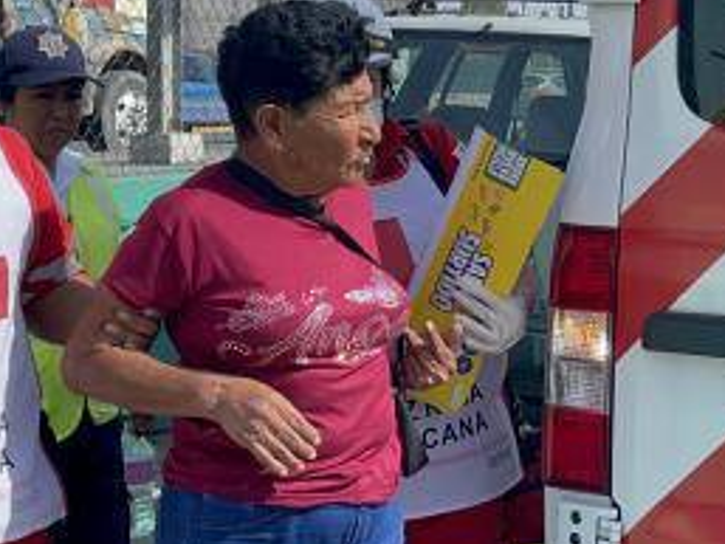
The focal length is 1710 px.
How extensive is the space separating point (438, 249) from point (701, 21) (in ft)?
2.26

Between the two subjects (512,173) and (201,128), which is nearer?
(512,173)

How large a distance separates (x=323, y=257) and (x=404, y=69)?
4501 millimetres

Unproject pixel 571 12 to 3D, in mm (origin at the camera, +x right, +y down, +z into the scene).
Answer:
(1171, -1455, 9510)

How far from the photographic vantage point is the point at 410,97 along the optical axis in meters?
6.94

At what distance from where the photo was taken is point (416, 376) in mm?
2947

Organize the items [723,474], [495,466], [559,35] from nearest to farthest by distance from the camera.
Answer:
[723,474] → [495,466] → [559,35]

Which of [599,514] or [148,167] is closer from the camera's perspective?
[599,514]

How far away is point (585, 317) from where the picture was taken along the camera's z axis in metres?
2.68

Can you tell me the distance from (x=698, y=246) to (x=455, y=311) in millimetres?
594

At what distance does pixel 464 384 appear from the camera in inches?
124

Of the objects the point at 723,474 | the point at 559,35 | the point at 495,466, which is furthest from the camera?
the point at 559,35

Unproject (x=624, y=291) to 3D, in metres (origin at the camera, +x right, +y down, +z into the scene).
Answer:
(0.41, 0.03, 2.63)

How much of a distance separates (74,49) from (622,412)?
5.42ft

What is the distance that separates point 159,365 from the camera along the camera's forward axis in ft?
8.41

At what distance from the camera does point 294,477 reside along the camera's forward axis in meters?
2.62

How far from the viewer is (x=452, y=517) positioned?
3.29 meters

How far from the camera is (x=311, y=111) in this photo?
2594mm

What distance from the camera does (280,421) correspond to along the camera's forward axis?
97.9 inches

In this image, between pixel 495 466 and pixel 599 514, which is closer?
pixel 599 514

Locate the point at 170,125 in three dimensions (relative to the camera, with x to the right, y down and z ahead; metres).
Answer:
(-0.86, -0.66, 7.81)

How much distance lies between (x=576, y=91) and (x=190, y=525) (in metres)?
4.38

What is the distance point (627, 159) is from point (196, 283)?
0.68 meters
